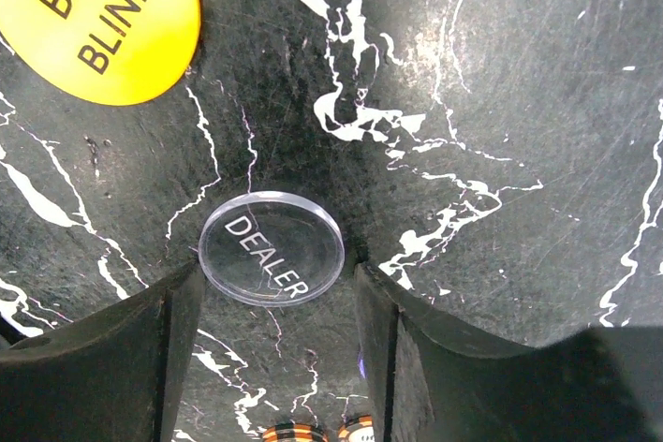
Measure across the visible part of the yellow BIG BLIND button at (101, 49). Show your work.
Real span ≈ 4.5 cm
Edge pixels: (11, 49), (196, 49)
Apparent span = 196 - 11 = 185 px
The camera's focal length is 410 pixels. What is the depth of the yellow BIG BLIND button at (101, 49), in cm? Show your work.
Distance from the camera = focal length × real span / apparent span = 410 × 4.5 / 185 = 10.0 cm
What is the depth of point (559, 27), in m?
0.100
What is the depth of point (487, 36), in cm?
10.1
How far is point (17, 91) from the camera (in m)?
0.109
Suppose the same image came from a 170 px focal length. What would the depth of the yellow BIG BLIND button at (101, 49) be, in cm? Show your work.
Distance from the camera = focal length × real span / apparent span = 170 × 4.5 / 185 = 4.1 cm
